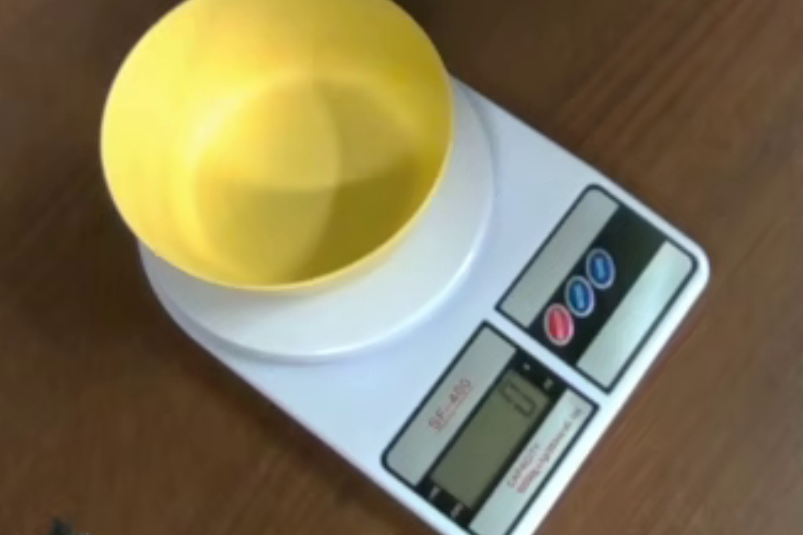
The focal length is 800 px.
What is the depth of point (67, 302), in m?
0.343
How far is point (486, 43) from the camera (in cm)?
37.6
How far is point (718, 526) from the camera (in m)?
0.312
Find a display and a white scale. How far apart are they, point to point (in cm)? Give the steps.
Display: pixel (511, 412), depth: about 30.8 cm
White scale: pixel (456, 366), depth: about 30.9 cm
Gap in the image plane: about 2.7 cm
Depth gap = 30.9 - 30.8 = 0.1 cm
Straight-line distance = sqrt(gap in the image plane^2 + depth gap^2) = sqrt(2.7^2 + 0.1^2) = 2.7 cm
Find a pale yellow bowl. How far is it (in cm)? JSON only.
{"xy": [277, 109], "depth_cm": 31.8}
